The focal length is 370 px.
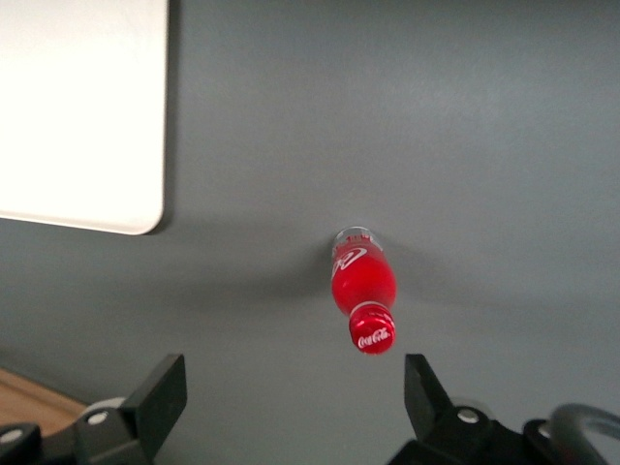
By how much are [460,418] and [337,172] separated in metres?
0.31

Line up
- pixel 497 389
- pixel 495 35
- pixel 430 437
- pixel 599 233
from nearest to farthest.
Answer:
pixel 430 437 → pixel 495 35 → pixel 599 233 → pixel 497 389

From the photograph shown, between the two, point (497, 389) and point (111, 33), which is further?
point (497, 389)

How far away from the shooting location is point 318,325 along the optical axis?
42.7cm

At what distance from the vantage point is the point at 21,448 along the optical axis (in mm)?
90

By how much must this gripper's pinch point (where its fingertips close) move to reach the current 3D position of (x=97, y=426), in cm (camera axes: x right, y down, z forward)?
(-4.6, -0.3, -6.0)

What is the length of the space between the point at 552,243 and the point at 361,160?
224 mm

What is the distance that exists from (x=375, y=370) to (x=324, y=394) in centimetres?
6.9

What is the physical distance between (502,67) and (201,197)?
0.33 metres

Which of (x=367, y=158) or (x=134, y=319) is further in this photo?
(x=134, y=319)

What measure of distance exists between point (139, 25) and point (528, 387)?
0.58m

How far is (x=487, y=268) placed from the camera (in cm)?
40.6

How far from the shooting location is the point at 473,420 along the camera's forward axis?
0.09m

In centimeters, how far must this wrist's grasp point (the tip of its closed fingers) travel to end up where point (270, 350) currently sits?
29.6

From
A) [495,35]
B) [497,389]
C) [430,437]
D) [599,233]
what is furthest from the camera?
[497,389]

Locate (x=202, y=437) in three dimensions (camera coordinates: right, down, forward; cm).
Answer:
(-14.1, 25.8, 46.7)

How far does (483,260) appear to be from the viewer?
1.324ft

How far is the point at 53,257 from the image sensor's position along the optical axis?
41.8 centimetres

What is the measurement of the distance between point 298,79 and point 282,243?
168mm

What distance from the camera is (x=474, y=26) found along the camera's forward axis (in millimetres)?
352

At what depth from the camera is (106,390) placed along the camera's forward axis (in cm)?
45.6

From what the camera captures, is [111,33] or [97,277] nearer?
[111,33]

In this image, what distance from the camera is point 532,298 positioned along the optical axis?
412mm

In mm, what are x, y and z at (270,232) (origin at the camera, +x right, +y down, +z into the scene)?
(-47, 0, 404)

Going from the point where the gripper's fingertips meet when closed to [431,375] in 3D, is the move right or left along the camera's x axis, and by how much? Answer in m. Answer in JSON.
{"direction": "right", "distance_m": 0.046}

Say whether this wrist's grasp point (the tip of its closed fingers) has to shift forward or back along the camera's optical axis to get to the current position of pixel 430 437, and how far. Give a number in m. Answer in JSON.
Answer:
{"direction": "back", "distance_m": 0.068}

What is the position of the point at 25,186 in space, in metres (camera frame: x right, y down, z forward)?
(-0.312, -0.050, 0.399)
